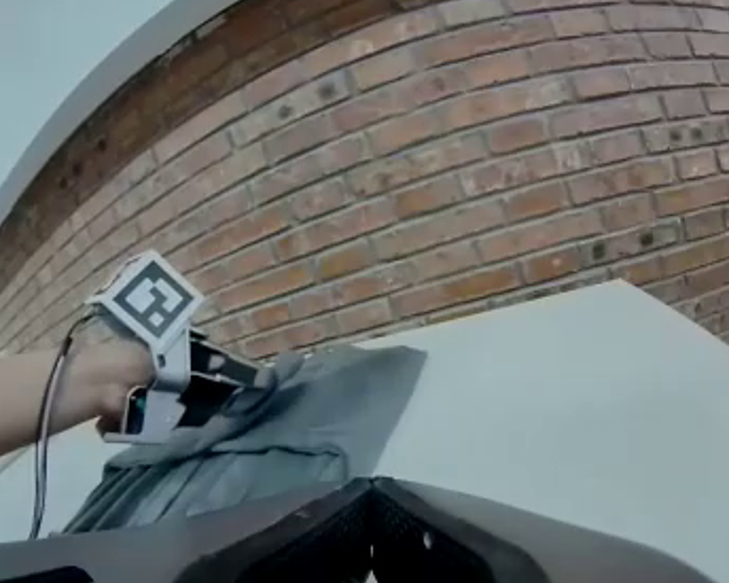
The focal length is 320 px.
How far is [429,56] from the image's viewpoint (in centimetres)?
48.3

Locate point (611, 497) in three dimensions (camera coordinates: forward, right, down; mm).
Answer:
(147, 159, 128)

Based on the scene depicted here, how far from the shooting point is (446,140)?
51.7 centimetres

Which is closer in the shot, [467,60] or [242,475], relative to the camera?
[242,475]

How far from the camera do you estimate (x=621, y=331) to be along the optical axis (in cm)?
30.7

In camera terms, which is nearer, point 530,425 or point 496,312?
point 530,425

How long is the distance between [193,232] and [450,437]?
63.4 centimetres

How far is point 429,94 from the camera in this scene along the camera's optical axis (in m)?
0.50

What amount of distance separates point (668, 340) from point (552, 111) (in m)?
0.42

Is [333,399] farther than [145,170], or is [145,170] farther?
[145,170]

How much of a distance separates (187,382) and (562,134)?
64.6cm

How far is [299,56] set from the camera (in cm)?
51.4

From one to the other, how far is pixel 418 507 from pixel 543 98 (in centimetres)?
62.5

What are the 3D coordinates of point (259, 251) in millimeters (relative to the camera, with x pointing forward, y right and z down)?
(624, -209, -82)

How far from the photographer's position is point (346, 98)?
52.5 centimetres

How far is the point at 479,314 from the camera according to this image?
0.50 meters

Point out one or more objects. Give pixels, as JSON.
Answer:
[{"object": "garment", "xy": [295, 403]}]

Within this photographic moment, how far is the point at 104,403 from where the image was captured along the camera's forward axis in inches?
8.56
